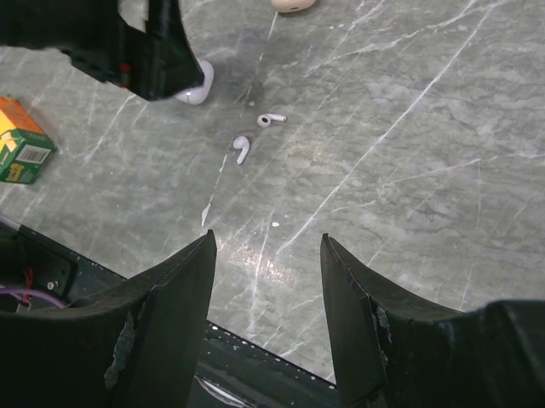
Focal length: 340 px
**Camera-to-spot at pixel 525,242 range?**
About 30.7 centimetres.

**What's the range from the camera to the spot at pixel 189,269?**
About 10.7 centimetres.

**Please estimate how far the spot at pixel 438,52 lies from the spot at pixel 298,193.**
About 20.3 centimetres.

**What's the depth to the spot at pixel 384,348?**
About 6.1 centimetres.

